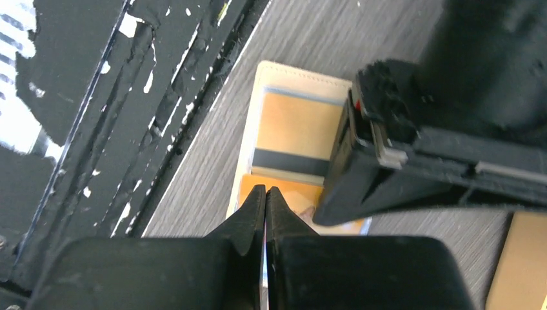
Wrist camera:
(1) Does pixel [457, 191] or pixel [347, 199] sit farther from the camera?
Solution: Pixel [347, 199]
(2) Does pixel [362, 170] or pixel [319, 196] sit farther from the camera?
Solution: Pixel [319, 196]
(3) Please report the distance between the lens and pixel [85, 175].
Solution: 18.8 cm
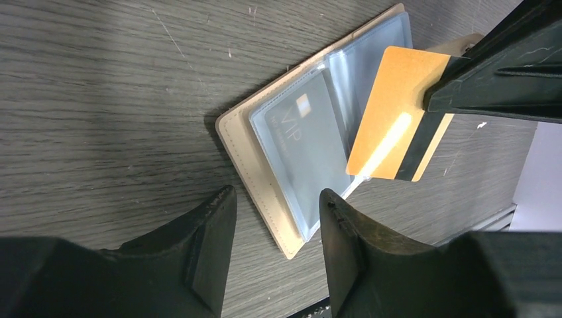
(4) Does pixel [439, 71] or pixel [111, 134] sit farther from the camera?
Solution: Pixel [439, 71]
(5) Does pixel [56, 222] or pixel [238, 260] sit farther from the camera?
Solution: Pixel [238, 260]
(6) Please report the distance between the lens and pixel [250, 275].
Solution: 17.6 cm
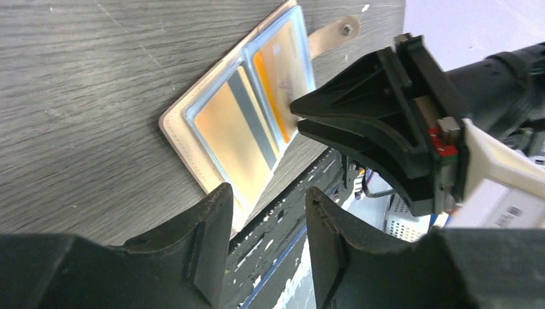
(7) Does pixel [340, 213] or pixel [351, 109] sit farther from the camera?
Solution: Pixel [351, 109]
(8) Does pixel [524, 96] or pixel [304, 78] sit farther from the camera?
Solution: Pixel [304, 78]
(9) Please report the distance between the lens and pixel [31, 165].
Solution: 10.0 cm
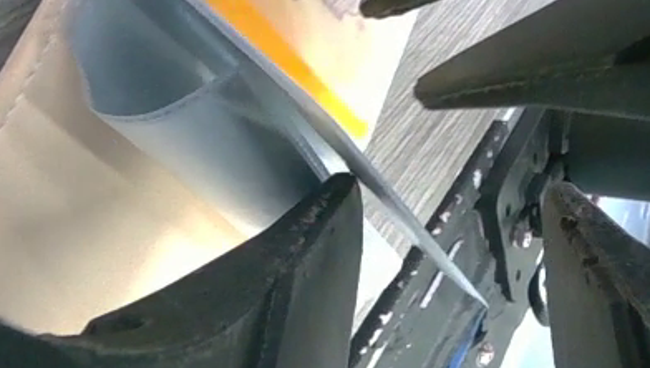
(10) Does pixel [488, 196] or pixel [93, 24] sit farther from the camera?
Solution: Pixel [488, 196]
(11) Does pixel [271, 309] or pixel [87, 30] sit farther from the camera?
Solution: Pixel [87, 30]
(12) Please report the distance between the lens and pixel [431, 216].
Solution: 27.2 cm
